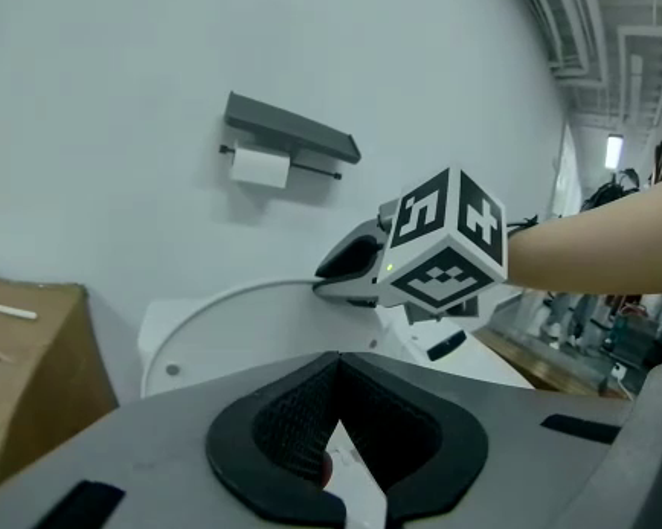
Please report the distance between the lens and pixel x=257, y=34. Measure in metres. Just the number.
0.324

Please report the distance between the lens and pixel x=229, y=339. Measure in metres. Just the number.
0.250

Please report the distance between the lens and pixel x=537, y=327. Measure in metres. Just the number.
1.535

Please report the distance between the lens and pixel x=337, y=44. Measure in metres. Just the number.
0.404

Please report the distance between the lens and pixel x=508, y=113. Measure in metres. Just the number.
0.853

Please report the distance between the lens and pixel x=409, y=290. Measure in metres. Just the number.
0.157

